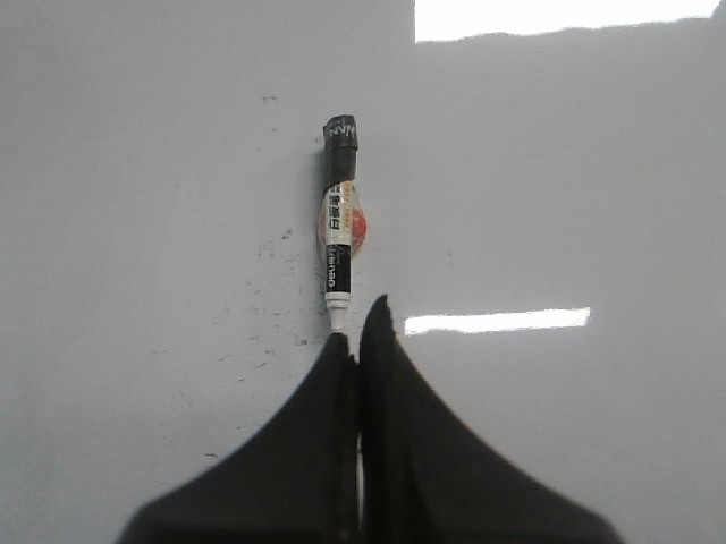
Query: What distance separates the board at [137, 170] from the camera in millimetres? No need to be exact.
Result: 355mm.
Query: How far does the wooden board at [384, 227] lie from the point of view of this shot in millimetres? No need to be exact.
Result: I don't see a wooden board.
